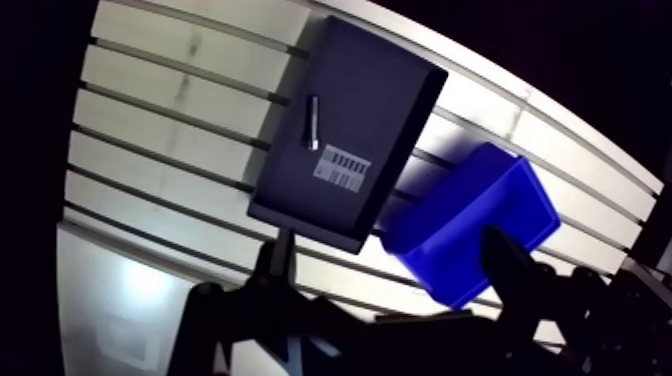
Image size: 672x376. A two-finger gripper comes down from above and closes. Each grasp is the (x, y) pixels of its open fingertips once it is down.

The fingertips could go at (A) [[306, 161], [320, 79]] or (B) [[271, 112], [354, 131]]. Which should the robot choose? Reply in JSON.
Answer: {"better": "A", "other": "blocked"}

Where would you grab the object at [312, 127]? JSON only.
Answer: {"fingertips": [[298, 127], [328, 128]]}

